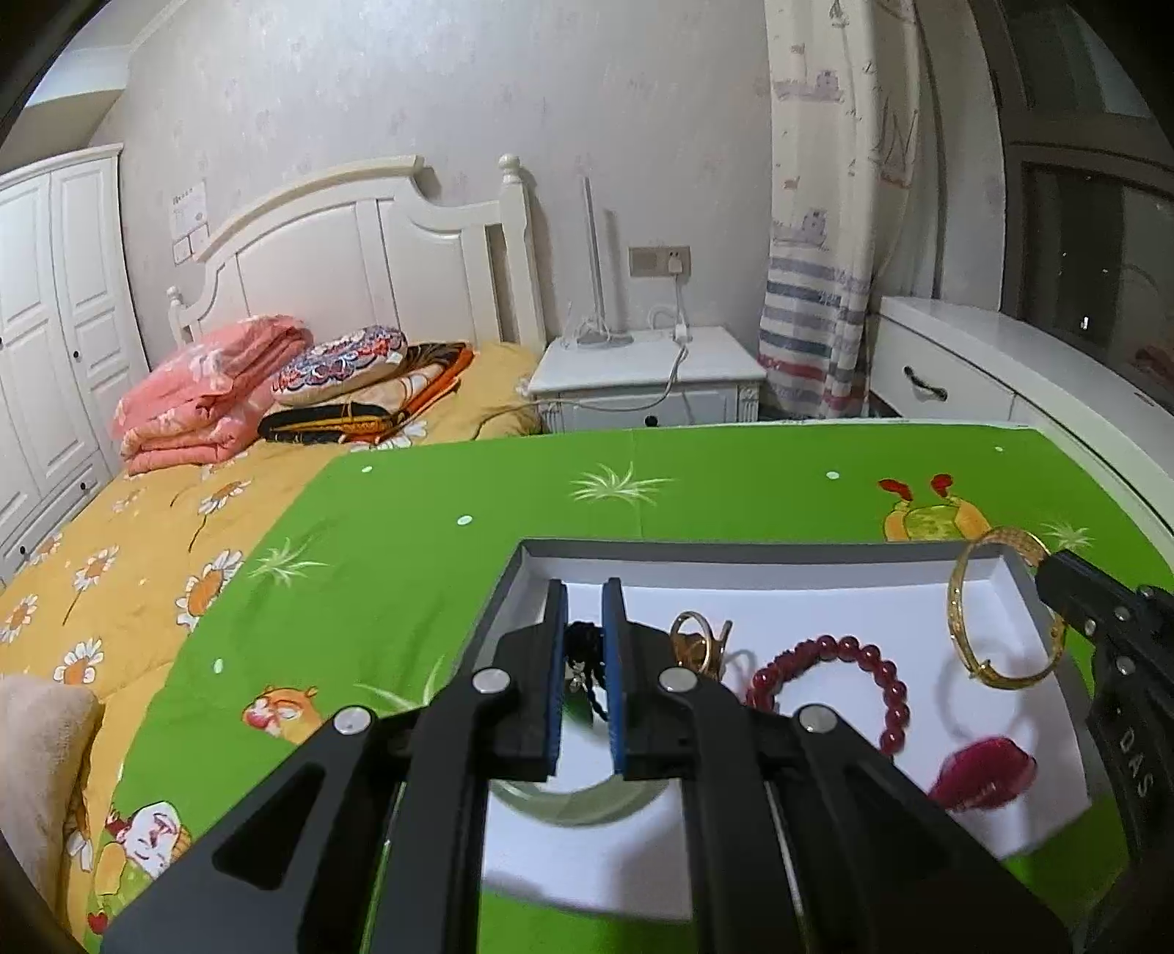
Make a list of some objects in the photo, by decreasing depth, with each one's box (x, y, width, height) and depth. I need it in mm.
- white bed headboard: [167, 155, 380, 199], 1121 mm
- white nightstand: [528, 327, 237, 106], 962 mm
- patterned pillow: [273, 325, 133, 82], 890 mm
- red bead bracelet: [745, 634, 166, 123], 170 mm
- green jade bangle: [490, 691, 178, 136], 132 mm

